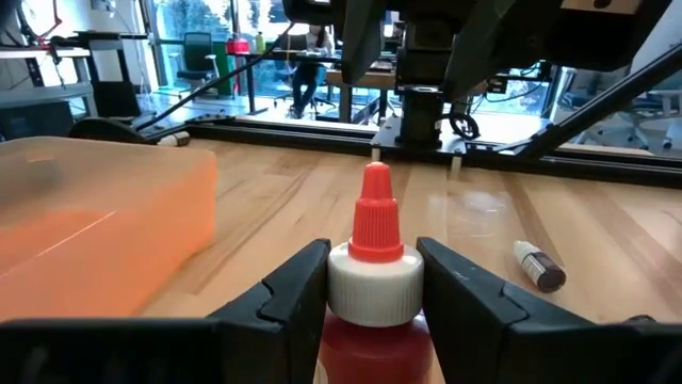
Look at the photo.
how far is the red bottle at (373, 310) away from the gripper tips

roughly 1.0 in

